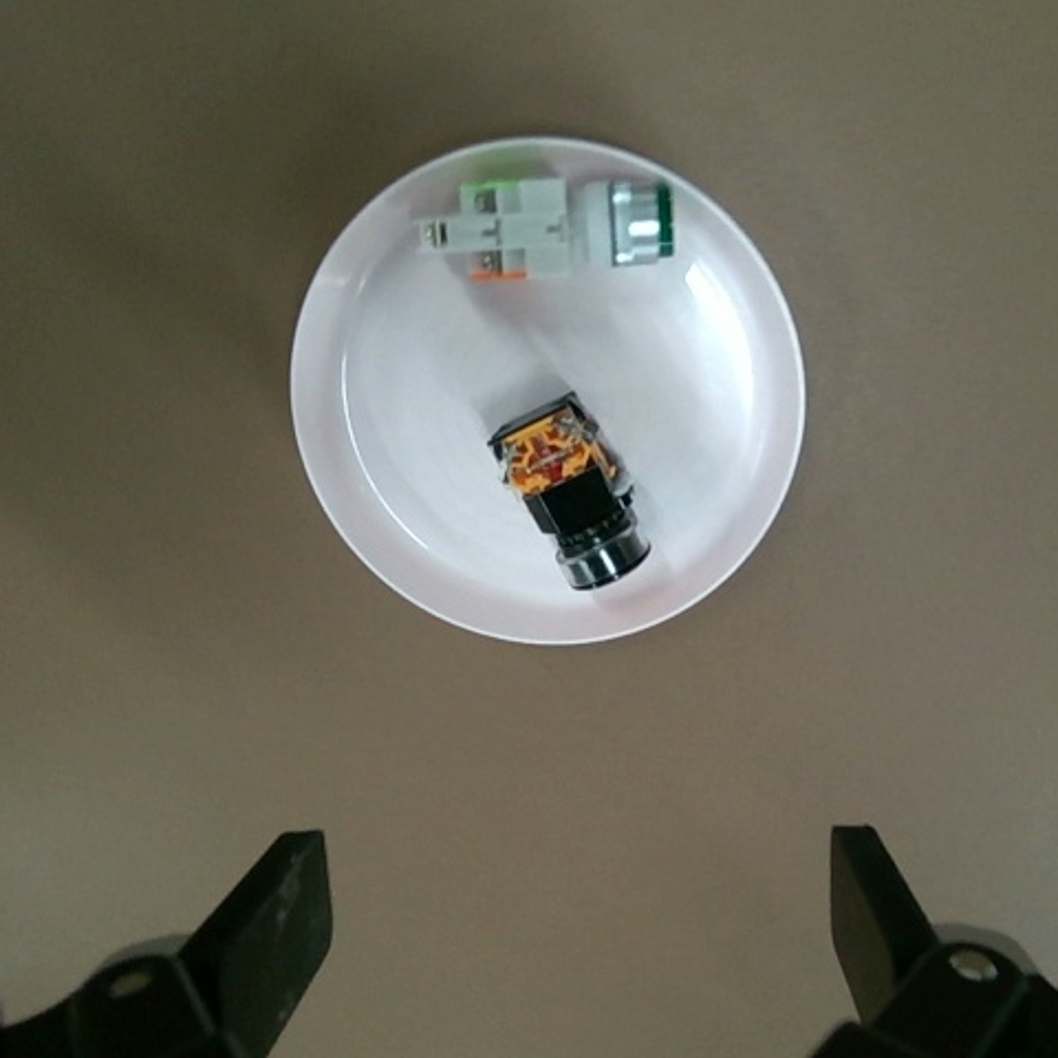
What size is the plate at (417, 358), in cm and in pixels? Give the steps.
True span ≈ 18.4 cm
Edges: (292, 390), (803, 390)
Span in the image = 803 - 292 = 511 px
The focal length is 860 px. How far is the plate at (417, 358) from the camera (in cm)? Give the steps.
Distance = focal length * true span / span in the image = 860 * 18.4 / 511 = 31.0 cm
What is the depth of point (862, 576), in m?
0.350
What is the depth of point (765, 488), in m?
0.322
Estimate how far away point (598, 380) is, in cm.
31.7
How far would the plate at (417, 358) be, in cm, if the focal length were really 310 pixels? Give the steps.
Distance = focal length * true span / span in the image = 310 * 18.4 / 511 = 11.2 cm
